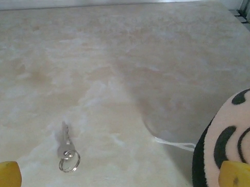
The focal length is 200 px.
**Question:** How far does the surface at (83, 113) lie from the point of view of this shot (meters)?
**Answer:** ~0.225 m

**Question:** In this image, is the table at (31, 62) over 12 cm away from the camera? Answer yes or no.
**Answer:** yes

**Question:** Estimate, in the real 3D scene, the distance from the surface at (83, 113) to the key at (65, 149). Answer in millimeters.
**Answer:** ~45 mm

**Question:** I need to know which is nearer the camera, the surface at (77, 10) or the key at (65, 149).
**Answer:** the key at (65, 149)

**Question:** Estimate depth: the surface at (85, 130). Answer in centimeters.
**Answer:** ~21.0 cm

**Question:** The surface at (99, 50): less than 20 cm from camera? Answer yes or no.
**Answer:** no

